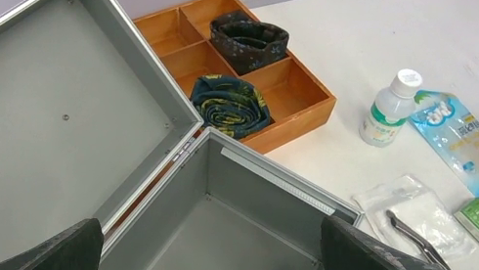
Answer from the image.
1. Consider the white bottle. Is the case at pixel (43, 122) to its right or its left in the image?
Left
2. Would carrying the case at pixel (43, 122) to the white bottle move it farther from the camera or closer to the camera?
Farther
